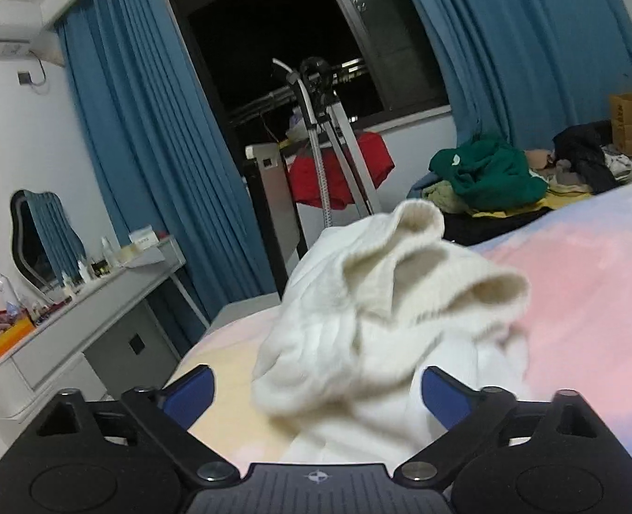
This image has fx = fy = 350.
Estimate the camera's range to pixel (105, 268). Measure in cm. 140
how much behind pixel (445, 177) is pixel (156, 343)
Measure in cm. 56
Is pixel (570, 105) less than 80 cm from the camera? Yes or no? no
Given pixel (610, 310) and pixel (104, 175), return the one closer to the camera. pixel (610, 310)
depth of pixel (180, 109)
Measure in cm. 152
From pixel (180, 109), how far is pixel (104, 175) (cm)? 60
I want to know how far pixel (105, 268) is from pixel (570, 105). Measure in cm. 232
